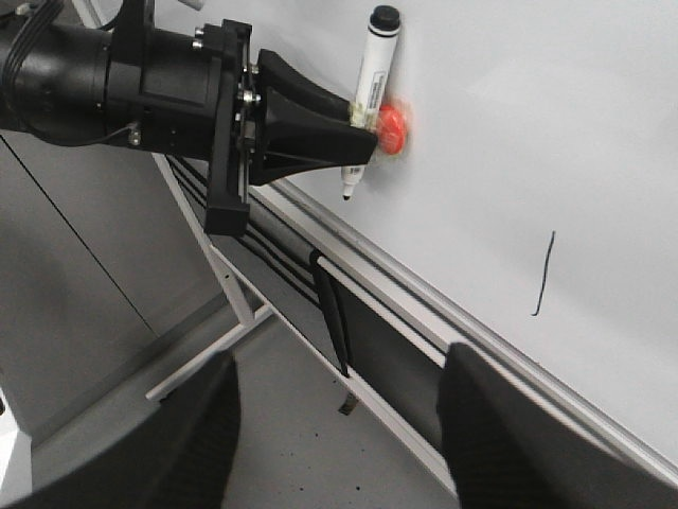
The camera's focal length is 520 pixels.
<question>How much distance separates the camera from the spot at column 452, row 378?
(A) 102 millimetres
(B) 53 millimetres</question>
<answer>(A) 102 millimetres</answer>
<question>Calculate the distance from the spot at column 619, row 203 to the spot at column 166, row 297.
(A) 1172 millimetres
(B) 1844 millimetres</question>
<answer>(A) 1172 millimetres</answer>
<question>What is the Euclidean distance between the spot at column 452, row 378 and the spot at column 471, row 52?
(A) 1418 millimetres
(B) 711 millimetres
(C) 357 millimetres
(D) 179 millimetres</question>
<answer>(D) 179 millimetres</answer>
<question>Which is closer: the spot at column 619, row 203, the spot at column 142, row 202?
(A) the spot at column 619, row 203
(B) the spot at column 142, row 202</question>
<answer>(A) the spot at column 619, row 203</answer>
